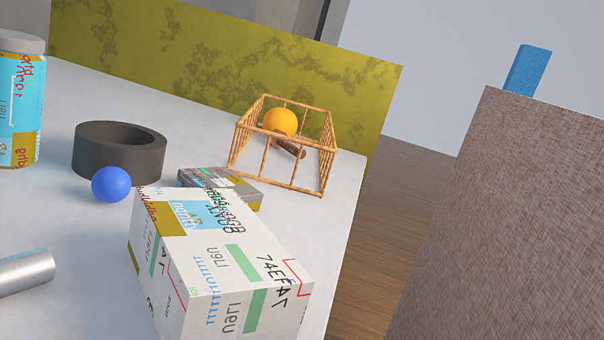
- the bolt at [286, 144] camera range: 796 millimeters.
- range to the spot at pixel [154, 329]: 306 millimeters.
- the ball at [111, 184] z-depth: 438 millimeters.
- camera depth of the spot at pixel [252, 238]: 343 millimeters.
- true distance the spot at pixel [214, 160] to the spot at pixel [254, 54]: 387 millimeters.
